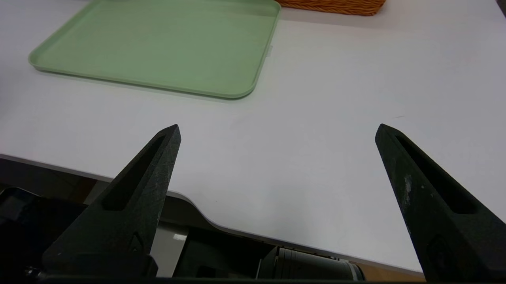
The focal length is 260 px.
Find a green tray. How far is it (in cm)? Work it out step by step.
Position in the image: (187, 45)
Endpoints: (35, 49), (268, 49)
Size in the image = 268 − 35 = 233 px
True size ≈ 39.3 cm
Distance from the camera = focal length × true size ÷ size in the image = 260 × 39.3 ÷ 233 = 43.9 cm
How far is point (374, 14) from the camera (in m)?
0.472
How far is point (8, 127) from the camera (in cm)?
34.1
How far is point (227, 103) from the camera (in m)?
0.356
